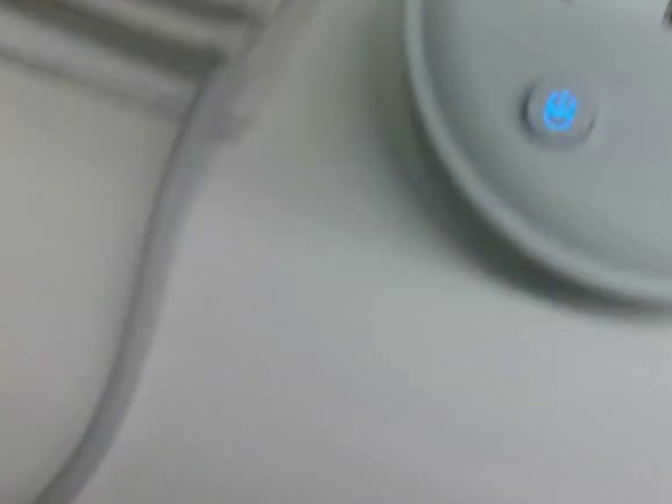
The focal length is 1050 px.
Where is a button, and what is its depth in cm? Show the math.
Position in the image: (558, 106)
Endpoints: (525, 114), (596, 114)
Size in the image = 596 − 525 = 71 px
Actual size ≈ 1.6 cm
Depth = focal length × actual size / size in the image = 1050 × 1.6 / 71 = 23.7 cm
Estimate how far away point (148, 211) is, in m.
0.276
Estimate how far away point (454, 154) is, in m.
0.248
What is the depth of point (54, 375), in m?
0.270
